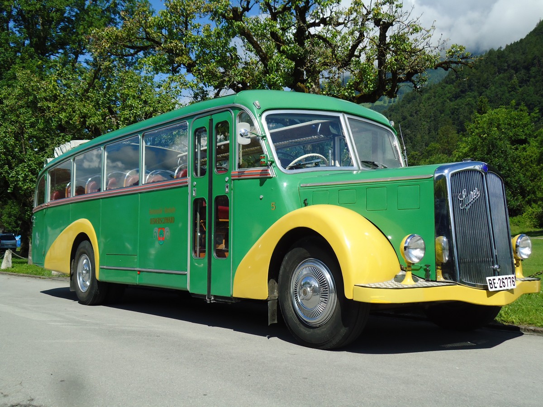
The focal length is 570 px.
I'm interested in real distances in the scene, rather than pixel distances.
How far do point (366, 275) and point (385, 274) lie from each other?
23cm

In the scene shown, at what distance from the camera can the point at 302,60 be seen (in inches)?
660

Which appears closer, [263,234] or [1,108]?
[263,234]

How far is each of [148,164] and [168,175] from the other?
70 centimetres

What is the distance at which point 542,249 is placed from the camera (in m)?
26.7

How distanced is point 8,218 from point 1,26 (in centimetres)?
3608

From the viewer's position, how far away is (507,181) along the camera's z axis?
152 ft

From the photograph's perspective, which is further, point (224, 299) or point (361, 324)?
point (224, 299)

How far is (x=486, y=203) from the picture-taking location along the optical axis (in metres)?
5.99

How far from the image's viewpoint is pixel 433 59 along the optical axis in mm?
16203

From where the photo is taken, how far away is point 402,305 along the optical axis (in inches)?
232

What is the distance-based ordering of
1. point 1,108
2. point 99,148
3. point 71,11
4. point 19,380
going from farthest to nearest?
point 71,11 → point 1,108 → point 99,148 → point 19,380

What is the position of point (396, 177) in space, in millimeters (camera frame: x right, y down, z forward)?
(1304, -276, 5902)

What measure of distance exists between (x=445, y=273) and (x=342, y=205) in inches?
52.7

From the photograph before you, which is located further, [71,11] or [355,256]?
[71,11]

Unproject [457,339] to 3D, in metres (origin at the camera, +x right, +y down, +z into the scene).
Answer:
(2.16, 1.59, 6.58)

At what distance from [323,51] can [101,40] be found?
7.71 metres

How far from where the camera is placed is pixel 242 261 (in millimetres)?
6891

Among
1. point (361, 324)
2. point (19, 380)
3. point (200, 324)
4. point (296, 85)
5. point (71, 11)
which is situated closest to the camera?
point (19, 380)

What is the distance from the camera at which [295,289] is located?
621cm

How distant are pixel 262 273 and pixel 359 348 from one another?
54.6 inches

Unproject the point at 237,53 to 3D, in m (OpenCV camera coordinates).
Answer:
(-1.06, -4.66, 17.55)

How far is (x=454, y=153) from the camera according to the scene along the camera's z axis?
7281 cm
